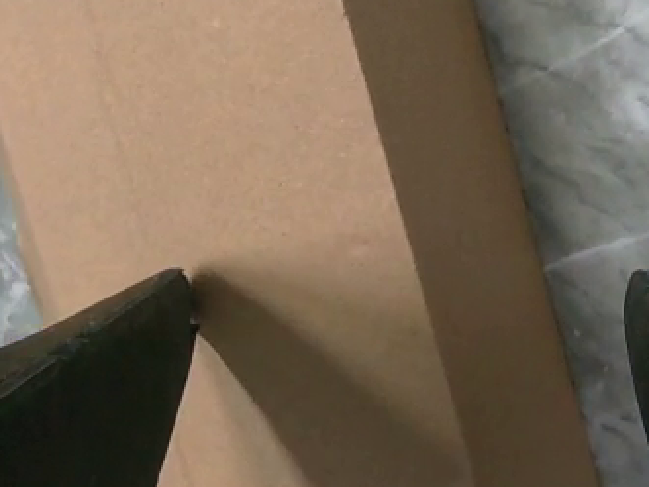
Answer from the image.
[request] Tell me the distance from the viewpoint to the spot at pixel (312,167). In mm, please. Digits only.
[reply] 132
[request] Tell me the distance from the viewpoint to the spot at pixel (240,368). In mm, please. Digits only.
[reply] 154
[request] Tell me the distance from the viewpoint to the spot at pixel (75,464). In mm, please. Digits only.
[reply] 107
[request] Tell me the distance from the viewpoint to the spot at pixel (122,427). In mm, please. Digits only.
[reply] 122
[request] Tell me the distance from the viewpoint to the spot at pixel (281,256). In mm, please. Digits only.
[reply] 141
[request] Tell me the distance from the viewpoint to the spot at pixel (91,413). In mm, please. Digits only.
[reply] 111
